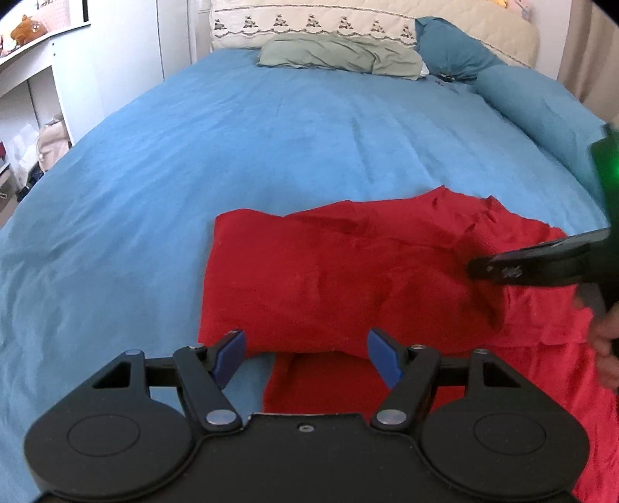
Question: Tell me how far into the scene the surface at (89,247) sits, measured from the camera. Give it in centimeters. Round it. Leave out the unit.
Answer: 26

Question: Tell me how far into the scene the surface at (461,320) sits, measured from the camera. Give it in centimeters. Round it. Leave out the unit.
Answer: 20

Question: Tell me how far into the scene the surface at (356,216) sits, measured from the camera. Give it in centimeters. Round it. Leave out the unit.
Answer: 29

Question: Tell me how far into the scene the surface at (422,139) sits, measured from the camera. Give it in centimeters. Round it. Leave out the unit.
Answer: 48

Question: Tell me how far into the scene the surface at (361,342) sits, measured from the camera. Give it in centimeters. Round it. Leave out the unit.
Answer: 19

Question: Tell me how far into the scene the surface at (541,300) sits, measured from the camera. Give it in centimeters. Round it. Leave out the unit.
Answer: 22

